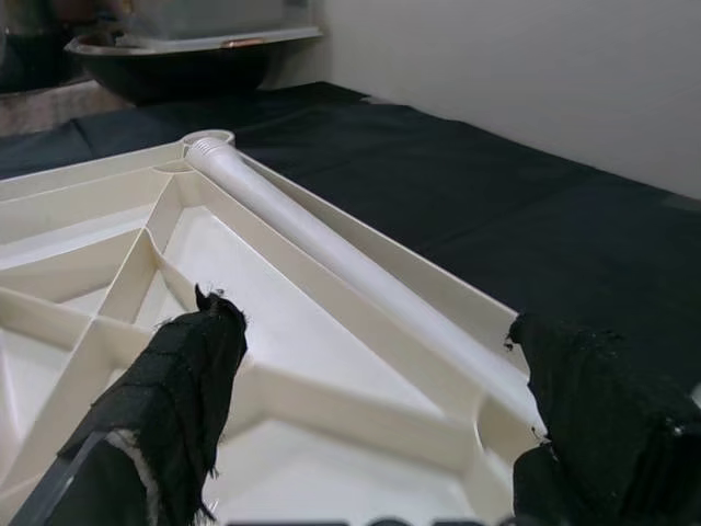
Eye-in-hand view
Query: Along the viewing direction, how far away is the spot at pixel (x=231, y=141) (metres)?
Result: Somewhere near 0.46 metres.
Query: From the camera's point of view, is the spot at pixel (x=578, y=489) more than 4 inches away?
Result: No.
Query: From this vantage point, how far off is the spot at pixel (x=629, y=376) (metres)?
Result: That's 0.07 metres.
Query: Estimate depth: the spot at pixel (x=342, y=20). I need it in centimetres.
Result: It's roughly 76 centimetres from the lens.
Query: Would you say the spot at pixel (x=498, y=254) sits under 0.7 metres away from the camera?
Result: Yes.
